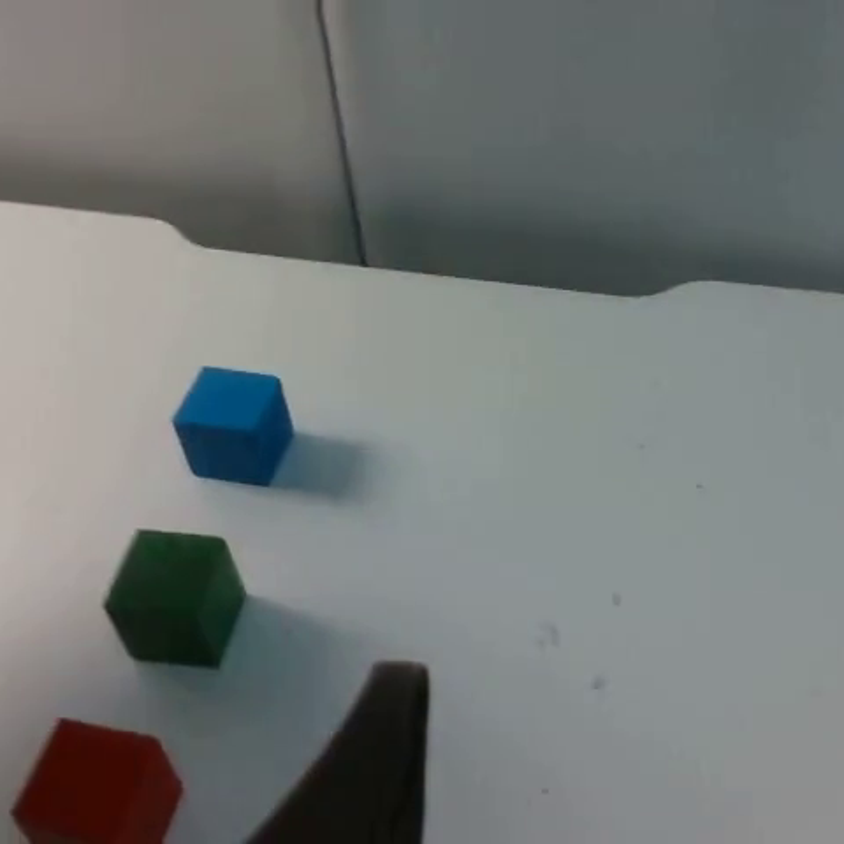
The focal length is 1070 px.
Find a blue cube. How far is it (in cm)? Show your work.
Location: (234, 424)
Edge pixels: (175, 417), (290, 434)
Size in pixels = √((290 − 175)² + (434 − 417)²) = 116 px
True size ≈ 7.1 cm
Depth = focal length × true size ÷ size in pixels = 1070 × 7.1 ÷ 116 = 65.5 cm
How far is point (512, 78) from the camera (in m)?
0.75
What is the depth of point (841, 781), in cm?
51.1
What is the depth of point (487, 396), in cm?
69.9
